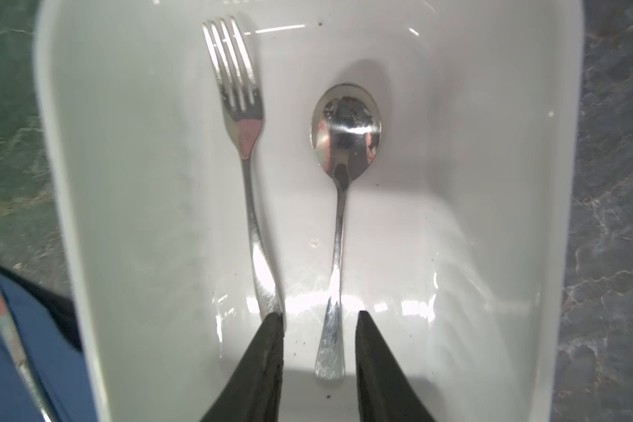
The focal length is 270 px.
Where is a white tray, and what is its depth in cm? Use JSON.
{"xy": [144, 131], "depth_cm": 12.6}
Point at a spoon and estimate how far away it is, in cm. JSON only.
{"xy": [345, 132], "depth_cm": 12.7}
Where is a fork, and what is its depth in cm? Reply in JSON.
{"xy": [234, 73], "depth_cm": 14.3}
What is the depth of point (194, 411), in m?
0.148
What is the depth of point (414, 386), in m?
0.155
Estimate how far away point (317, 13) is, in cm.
13.1
